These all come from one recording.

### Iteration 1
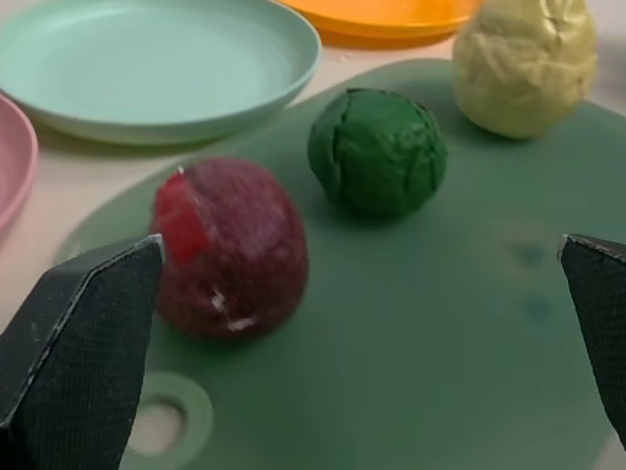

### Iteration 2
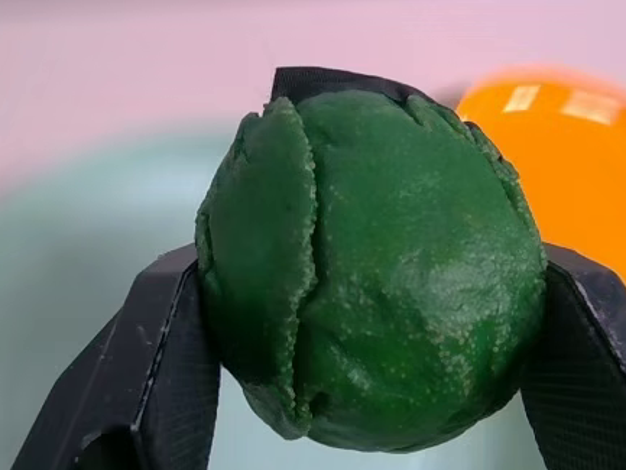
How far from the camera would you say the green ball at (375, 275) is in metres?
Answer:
0.070 m
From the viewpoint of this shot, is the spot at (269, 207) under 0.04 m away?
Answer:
No
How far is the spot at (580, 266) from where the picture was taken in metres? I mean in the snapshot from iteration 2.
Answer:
0.079 m
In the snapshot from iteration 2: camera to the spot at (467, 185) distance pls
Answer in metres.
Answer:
0.080 m
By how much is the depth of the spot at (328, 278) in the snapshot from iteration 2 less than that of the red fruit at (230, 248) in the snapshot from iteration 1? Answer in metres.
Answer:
0.101 m
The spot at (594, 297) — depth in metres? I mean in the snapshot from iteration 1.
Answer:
0.091 m
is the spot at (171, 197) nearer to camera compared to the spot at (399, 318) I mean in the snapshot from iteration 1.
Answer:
Yes
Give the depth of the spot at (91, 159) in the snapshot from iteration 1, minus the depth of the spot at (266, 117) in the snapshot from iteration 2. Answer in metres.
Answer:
0.190 m
